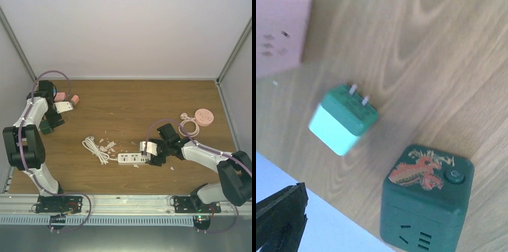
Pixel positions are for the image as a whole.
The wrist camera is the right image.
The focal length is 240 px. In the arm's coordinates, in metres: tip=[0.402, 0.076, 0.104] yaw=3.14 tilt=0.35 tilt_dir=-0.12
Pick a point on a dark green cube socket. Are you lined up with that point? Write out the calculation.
Dark green cube socket: at (425, 202)
Where the gripper would land: (458, 112)
Error right in the picture ≈ -0.007 m
Error up in the picture ≈ -0.037 m
Picture right, in the arm's axes = (cos(yaw), sin(yaw)) = (cos(3.14), sin(3.14)) = (-1.000, 0.002)
Picture up, in the arm's axes = (-sin(yaw), cos(yaw)) = (-0.002, -1.000)
Move = error right × picture right + error up × picture up = -0.007 × (-1.000, 0.002) + (-0.037) × (-0.002, -1.000) = (0.007, 0.037) m
Goal = tip + move = (0.402, 0.076) + (0.007, 0.037) = (0.409, 0.113) m
Distance to move = √(0.007² + 0.037²) = 0.038 m
Lined up (within 0.02 m)? 0.038 ≥ 0.02, so no
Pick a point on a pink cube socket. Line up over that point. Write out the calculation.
Pink cube socket: at (259, 21)
Where the gripper would land: (458, 112)
Error right in the picture ≈ -0.117 m
Error up in the picture ≈ 0.067 m
Picture right, in the arm's axes = (cos(yaw), sin(yaw)) = (cos(3.14), sin(3.14)) = (-1.000, 0.002)
Picture up, in the arm's axes = (-sin(yaw), cos(yaw)) = (-0.002, -1.000)
Move = error right × picture right + error up × picture up = -0.117 × (-1.000, 0.002) + 0.067 × (-0.002, -1.000) = (0.117, -0.067) m
Goal = tip + move = (0.402, 0.076) + (0.117, -0.067) = (0.519, 0.009) m
Distance to move = √(0.117² + (-0.067)²) = 0.135 m
Lined up to begin with (within 0.02 m)? 0.135 ≥ 0.02, so no
